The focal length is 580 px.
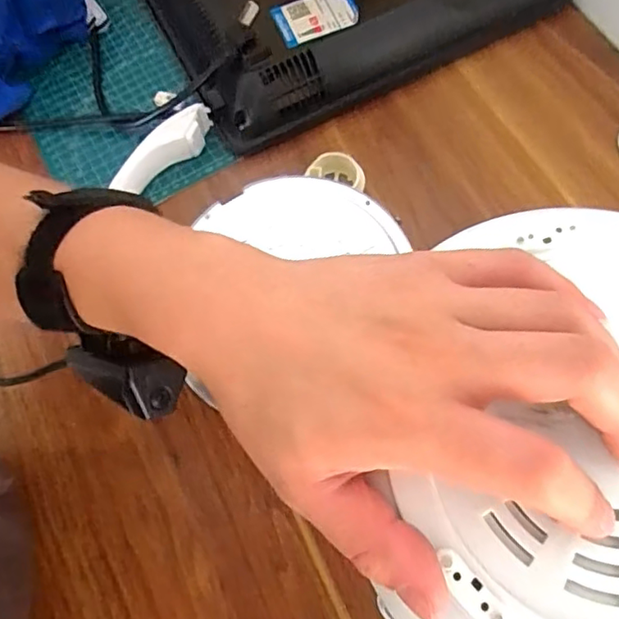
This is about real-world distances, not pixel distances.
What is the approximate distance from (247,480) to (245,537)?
0.114ft

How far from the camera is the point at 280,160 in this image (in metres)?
0.485

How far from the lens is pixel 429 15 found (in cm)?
47.8

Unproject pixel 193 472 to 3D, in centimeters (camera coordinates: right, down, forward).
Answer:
(-7.8, 11.0, 40.2)

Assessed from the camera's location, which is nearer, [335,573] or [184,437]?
[335,573]

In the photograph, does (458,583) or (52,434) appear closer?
(458,583)

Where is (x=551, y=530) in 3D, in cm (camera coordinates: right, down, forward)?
(8.4, 7.6, 20.0)

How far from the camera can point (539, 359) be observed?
0.177m

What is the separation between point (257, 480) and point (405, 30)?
1.229 ft

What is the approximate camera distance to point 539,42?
49.3cm

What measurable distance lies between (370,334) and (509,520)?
0.270 ft

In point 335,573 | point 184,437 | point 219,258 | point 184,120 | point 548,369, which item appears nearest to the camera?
point 548,369

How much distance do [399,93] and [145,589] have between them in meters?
0.423

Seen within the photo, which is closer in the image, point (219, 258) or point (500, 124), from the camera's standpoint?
point (219, 258)

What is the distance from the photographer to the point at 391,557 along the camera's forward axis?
18.7 centimetres

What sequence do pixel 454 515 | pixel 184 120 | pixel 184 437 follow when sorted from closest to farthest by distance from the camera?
pixel 454 515 → pixel 184 437 → pixel 184 120

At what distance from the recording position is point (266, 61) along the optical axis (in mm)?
463

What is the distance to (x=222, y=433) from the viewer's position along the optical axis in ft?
1.343

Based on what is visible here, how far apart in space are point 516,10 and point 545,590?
0.482 meters

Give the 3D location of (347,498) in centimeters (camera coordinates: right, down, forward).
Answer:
(1.3, 6.4, 19.9)

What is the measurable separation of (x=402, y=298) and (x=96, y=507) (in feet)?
0.969

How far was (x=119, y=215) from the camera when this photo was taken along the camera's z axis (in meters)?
0.268

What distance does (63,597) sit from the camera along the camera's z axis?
383 millimetres
